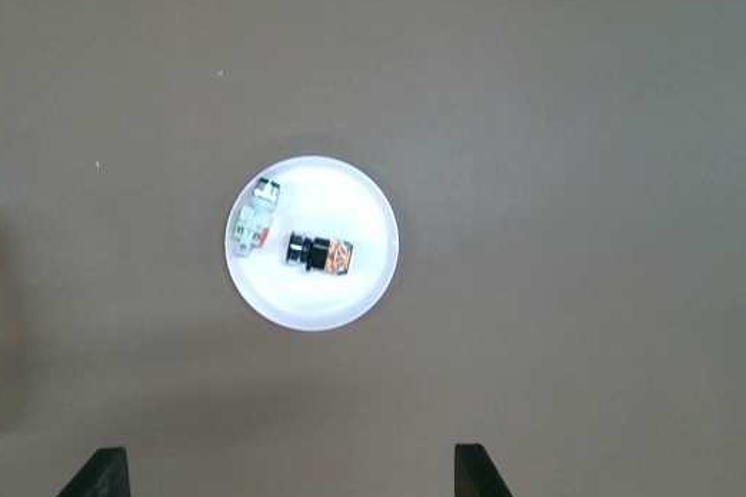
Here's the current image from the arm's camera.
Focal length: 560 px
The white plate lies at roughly 60 cm from the camera.
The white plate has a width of 18 cm.
